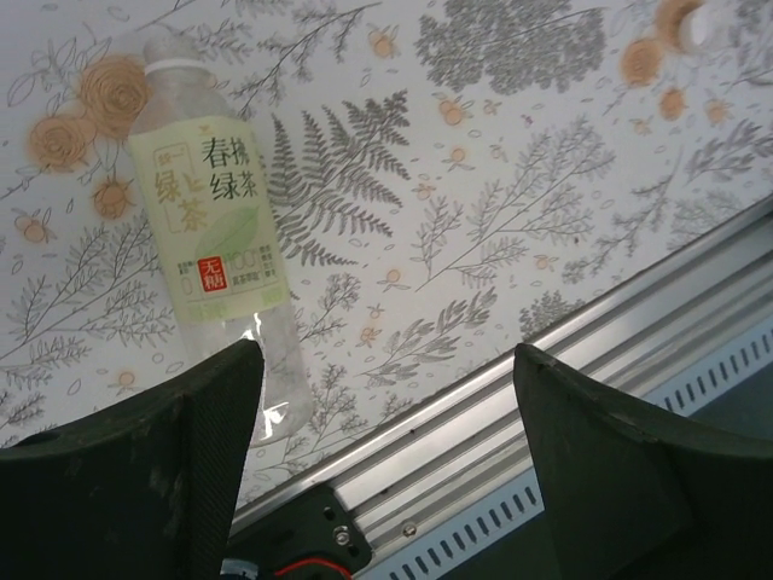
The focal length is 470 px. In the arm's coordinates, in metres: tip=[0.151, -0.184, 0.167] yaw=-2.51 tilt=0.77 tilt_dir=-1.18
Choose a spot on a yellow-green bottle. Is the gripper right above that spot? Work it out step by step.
Yellow-green bottle: at (218, 231)
Going straight down, the gripper lands at: (332, 288)
Error right in the picture ≈ -0.062 m
Error up in the picture ≈ 0.038 m
Picture right, in the arm's axes = (cos(yaw), sin(yaw)) = (cos(-2.51), sin(-2.51)) = (-0.807, -0.590)
Picture up, in the arm's axes = (-sin(yaw), cos(yaw)) = (0.590, -0.807)
Move = error right × picture right + error up × picture up = -0.062 × (-0.807, -0.590) + 0.038 × (0.590, -0.807) = (0.072, 0.006) m
Goal = tip + move = (0.151, -0.184) + (0.072, 0.006) = (0.223, -0.178) m
Length of the move = √(0.072² + 0.006²) = 0.072 m
Lined up (within 0.02 m)? 0.072 ≥ 0.02, so no
